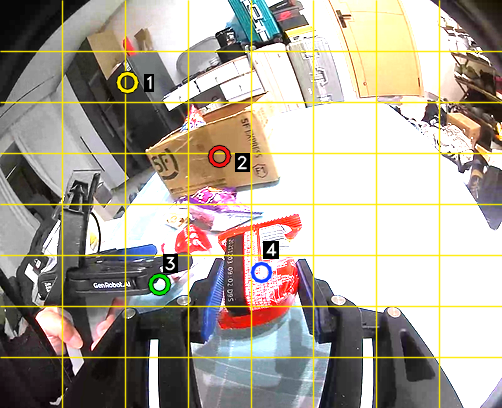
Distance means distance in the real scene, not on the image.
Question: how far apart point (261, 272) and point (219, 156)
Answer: Around 18.5 cm.

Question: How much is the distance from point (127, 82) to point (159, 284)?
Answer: Around 232.5 cm.

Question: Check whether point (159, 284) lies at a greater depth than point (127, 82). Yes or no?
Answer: No.

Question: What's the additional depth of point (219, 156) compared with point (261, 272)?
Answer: Around 13.8 cm.

